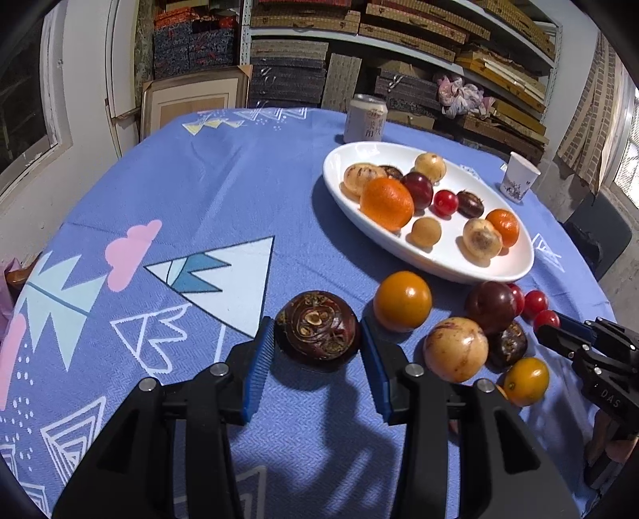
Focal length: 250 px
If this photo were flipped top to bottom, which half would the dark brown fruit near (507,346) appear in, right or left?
Right.
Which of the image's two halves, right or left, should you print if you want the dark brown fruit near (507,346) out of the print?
Left.
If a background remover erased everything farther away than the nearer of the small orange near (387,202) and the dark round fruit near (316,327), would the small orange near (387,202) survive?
No.
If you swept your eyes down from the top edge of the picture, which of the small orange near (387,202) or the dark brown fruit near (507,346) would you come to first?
The small orange.
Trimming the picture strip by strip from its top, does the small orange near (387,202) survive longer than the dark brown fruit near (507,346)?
No.
